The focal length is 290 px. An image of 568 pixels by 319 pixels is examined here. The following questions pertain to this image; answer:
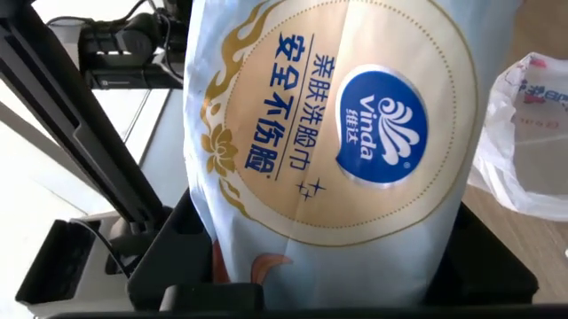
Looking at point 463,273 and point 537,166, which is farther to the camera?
point 537,166

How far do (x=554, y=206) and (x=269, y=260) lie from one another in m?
0.43

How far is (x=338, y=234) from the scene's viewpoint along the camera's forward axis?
0.07 metres

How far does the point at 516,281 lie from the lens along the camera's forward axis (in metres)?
0.07

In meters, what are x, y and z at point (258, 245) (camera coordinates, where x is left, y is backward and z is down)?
(0.006, -0.072, 0.022)

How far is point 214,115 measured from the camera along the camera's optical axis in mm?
70

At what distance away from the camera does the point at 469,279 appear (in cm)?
6.7

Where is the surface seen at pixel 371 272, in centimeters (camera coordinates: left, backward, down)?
(-2.2, -7.0, 2.8)

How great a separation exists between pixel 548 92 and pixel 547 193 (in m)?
0.20

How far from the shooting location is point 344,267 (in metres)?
0.07

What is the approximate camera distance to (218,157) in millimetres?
71

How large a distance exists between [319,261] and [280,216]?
1.4 cm

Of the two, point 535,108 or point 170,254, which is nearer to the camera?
point 170,254

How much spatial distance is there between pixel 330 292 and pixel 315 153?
3.6cm

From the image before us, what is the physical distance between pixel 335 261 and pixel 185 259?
0.04m

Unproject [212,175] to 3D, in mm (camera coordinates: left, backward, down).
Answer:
(17, -73, 4)

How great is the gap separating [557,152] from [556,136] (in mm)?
39

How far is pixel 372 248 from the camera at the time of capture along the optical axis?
0.07 metres

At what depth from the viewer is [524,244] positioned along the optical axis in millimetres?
406

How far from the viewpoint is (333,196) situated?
67 millimetres

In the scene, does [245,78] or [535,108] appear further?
[535,108]
